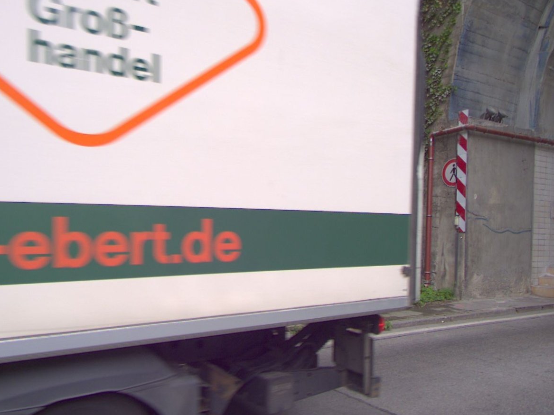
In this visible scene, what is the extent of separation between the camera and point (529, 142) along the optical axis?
11895 mm

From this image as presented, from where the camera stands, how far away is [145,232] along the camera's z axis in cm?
194

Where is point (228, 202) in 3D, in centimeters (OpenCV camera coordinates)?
(-24, -2, 220)

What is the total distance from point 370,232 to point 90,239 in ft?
5.26

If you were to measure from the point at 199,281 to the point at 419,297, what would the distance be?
5.11 feet

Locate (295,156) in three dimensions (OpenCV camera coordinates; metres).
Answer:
(0.09, -0.24, 2.40)

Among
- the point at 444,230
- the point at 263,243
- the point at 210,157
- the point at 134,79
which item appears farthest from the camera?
the point at 444,230

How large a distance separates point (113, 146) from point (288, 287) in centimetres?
109

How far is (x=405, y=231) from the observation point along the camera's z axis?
2947 mm

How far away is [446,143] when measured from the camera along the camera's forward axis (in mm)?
3164

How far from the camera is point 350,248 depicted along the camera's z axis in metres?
2.66

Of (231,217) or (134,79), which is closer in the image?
(134,79)

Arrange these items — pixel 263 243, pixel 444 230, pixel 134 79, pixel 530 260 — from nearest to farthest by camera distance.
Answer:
pixel 134 79
pixel 263 243
pixel 444 230
pixel 530 260

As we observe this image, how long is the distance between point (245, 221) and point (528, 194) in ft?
37.3

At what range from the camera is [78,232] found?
1773 mm

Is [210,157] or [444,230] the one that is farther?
[444,230]

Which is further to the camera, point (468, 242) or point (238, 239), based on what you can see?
point (468, 242)

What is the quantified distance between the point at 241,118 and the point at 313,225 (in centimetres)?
66

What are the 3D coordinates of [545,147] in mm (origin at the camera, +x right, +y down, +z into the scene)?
(6501, -1383, 12340)

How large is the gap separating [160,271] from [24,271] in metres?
0.54

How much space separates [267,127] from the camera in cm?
230

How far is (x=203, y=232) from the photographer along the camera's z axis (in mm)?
2111

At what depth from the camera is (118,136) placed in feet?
6.22
